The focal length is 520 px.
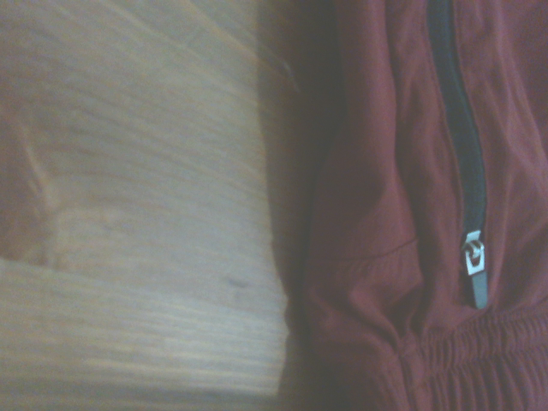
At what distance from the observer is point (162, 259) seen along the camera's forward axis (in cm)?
10.0

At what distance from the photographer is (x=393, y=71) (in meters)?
0.122

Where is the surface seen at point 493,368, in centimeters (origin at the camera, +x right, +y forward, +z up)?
(6.8, 15.9, -4.8)

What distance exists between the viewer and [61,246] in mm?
87

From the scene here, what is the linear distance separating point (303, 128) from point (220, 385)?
63 millimetres

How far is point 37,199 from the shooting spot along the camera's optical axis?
3.29 inches

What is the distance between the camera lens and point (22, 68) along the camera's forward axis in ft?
0.267

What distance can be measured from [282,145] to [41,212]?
57 mm

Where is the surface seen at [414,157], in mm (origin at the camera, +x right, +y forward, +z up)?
(34, 125, 13)

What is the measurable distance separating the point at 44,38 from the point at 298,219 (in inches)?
2.67

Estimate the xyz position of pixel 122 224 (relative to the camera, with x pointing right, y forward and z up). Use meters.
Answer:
(-0.027, 0.094, -0.002)

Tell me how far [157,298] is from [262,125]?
0.045 metres

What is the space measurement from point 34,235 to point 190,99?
1.55 inches

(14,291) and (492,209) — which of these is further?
(492,209)

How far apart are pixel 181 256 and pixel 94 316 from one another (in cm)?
2.0

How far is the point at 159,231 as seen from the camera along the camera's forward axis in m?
0.100

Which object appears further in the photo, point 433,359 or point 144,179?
point 433,359

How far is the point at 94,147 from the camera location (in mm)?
90

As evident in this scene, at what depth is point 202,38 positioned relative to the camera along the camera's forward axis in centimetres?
10.5

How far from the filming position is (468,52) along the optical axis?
0.135 metres

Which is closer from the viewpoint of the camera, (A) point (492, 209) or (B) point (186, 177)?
(B) point (186, 177)
